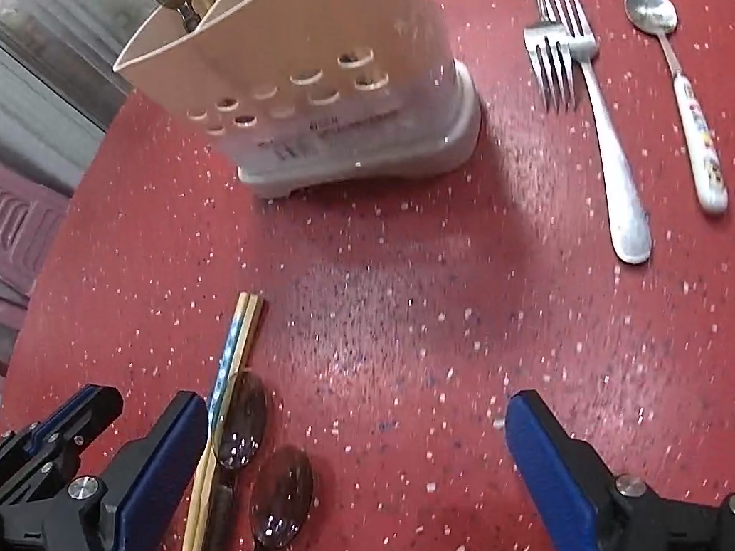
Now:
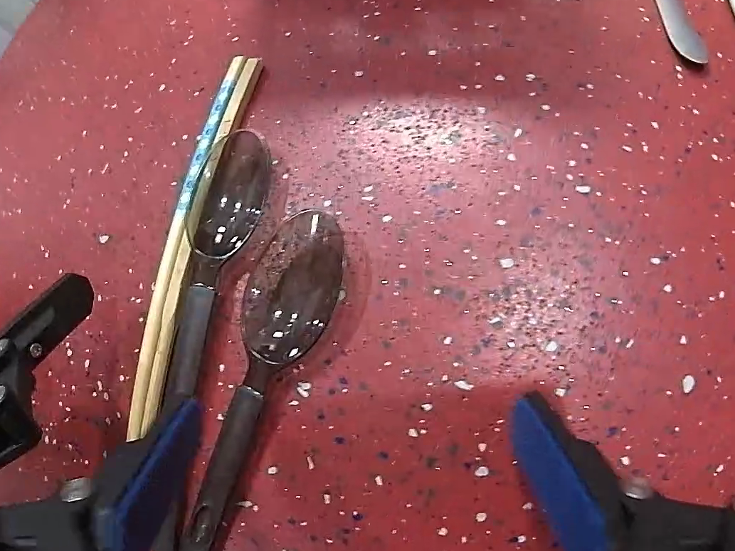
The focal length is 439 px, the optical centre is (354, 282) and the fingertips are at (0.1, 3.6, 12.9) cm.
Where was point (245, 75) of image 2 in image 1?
[249, 312]
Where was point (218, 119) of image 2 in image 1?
[230, 353]
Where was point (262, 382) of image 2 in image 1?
out of view
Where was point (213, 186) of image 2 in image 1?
[229, 412]
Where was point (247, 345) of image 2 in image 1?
[253, 532]
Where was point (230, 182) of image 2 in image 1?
[241, 410]
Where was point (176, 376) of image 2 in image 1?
[209, 547]
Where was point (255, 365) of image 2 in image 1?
[258, 547]
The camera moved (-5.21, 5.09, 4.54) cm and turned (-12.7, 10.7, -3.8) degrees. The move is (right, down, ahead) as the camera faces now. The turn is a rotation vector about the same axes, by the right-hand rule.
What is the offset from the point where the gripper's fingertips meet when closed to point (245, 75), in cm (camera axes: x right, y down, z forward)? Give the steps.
Same point in image 1: (249, 312)
Lens distortion: too large to triangulate
Depth ≈ 17.3 cm
Right of the camera ≈ -4.8 cm
Down from the camera ≈ -9.1 cm
Offset = (right, down, depth) − fingertips = (-4.8, -9.1, 17.3) − (0.1, 3.6, 12.9) = (-4.9, -12.7, 4.4) cm
Between the fingers? no
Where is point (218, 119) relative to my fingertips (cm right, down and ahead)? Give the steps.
Same point in image 1: (230, 353)
Lens distortion: too large to triangulate
Depth ≈ 16.9 cm
Right of the camera ≈ -5.7 cm
Down from the camera ≈ -6.8 cm
Offset = (right, down, depth) − fingertips = (-5.7, -6.8, 16.9) − (0.1, 3.6, 12.9) = (-5.8, -10.4, 4.0) cm
Between the fingers? no
